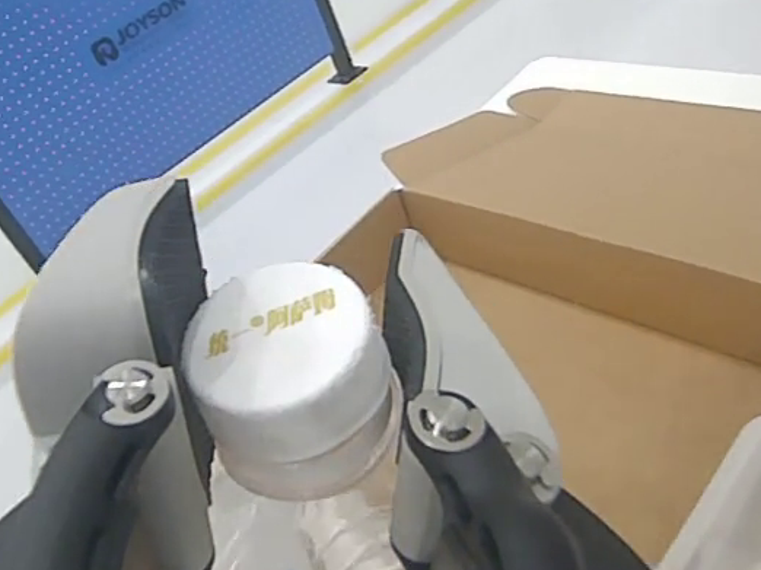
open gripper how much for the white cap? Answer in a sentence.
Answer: The true width of the white cap is 3.1 cm.
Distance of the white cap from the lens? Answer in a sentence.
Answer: From where the picture was taken, the white cap is about 11.4 cm away.
